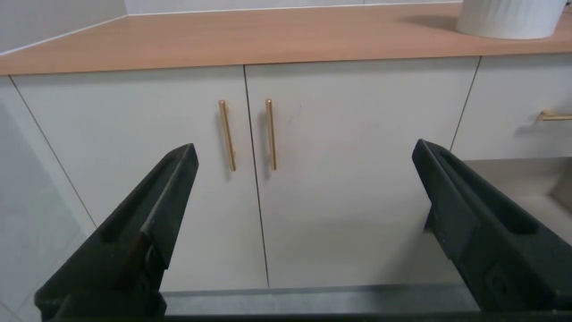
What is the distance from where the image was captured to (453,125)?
0.552m

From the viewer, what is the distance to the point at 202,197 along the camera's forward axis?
2.088ft

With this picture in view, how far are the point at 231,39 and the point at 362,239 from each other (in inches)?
21.50

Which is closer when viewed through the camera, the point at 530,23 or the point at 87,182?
the point at 530,23

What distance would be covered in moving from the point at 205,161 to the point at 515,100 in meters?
0.591

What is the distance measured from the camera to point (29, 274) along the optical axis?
56.1cm

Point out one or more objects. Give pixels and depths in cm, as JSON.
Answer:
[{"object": "cabinet doors", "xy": [250, 170], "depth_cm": 59.8}]

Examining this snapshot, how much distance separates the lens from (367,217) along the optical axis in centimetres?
69.0

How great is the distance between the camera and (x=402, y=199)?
0.659m

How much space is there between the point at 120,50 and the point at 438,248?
0.845 meters

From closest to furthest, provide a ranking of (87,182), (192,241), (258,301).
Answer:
(87,182) < (192,241) < (258,301)

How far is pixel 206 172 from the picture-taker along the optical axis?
0.596 meters

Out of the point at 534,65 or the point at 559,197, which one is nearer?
the point at 534,65

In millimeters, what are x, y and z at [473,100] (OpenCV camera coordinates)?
(339, -118, 523)

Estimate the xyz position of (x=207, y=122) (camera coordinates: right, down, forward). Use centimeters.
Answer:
(-14.1, -8.0, 53.1)

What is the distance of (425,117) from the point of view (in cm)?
53.9

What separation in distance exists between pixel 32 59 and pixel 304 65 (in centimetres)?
45.3

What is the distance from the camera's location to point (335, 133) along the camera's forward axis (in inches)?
21.76
